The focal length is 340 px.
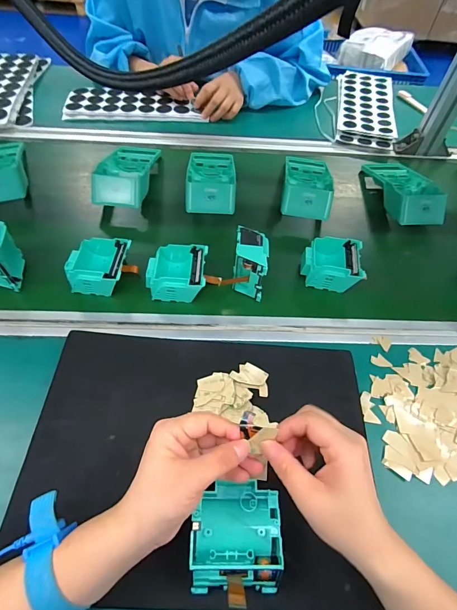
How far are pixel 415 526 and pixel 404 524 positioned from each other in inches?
0.44

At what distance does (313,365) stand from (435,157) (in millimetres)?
591

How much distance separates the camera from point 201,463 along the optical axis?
249 millimetres

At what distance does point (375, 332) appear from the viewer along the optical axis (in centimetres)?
45.5

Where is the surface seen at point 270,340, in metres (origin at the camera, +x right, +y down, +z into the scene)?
(0.054, 0.045, 0.435)

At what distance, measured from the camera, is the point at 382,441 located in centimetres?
37.6

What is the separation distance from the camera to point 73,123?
0.706 meters

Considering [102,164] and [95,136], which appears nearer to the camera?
[102,164]

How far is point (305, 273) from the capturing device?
1.628 feet

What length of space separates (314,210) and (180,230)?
22.0 cm

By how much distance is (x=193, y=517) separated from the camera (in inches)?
11.19

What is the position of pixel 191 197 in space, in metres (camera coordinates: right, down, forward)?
(-0.059, -0.170, 0.542)

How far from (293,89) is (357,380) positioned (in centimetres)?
69.7

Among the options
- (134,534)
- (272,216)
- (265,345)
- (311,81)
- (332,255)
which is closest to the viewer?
(134,534)

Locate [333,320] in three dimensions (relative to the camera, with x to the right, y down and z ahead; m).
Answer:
(0.143, 0.022, 0.467)

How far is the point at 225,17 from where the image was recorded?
0.718 m

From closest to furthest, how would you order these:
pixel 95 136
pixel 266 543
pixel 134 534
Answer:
pixel 134 534
pixel 266 543
pixel 95 136

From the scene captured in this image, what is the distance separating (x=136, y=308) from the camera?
1.516 feet

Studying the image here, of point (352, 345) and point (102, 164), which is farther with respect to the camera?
point (102, 164)

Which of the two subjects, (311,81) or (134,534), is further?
(311,81)

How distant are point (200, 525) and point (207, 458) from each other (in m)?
0.074

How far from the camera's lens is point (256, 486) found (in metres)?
0.302

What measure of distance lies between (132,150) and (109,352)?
424 millimetres
